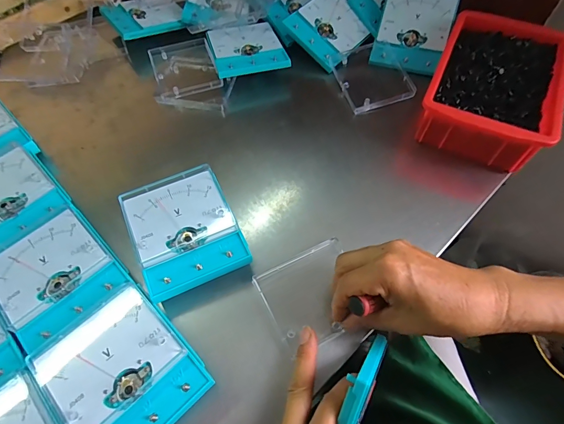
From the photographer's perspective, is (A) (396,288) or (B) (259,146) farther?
(B) (259,146)

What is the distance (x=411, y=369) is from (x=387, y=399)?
0.063m

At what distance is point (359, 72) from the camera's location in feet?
1.633

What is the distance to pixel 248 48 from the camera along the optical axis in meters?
0.482

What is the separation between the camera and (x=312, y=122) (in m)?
0.460

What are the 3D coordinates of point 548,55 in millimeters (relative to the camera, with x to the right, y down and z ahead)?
(320, -188, 442)

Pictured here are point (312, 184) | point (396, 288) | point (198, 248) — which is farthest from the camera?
point (312, 184)

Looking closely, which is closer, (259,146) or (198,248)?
(198,248)

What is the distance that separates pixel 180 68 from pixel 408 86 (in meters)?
0.316

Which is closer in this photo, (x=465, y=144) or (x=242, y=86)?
(x=465, y=144)

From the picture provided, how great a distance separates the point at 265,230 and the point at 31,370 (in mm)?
236

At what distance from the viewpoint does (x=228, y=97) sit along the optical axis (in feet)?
1.586

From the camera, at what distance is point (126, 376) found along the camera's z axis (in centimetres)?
26.4

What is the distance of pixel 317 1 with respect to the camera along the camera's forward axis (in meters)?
0.515

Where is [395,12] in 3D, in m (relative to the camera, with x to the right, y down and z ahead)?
(0.157, -0.278, 0.505)

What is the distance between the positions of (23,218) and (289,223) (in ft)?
0.889

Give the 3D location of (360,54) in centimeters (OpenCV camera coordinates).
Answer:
(11.2, -22.5, 51.4)

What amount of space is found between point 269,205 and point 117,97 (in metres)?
0.276

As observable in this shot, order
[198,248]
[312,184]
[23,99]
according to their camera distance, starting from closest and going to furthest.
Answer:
[198,248] < [312,184] < [23,99]

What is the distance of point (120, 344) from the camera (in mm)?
277

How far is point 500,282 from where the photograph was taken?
0.833ft

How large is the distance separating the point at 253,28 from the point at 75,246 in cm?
38.7

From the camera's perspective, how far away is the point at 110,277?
0.308 metres
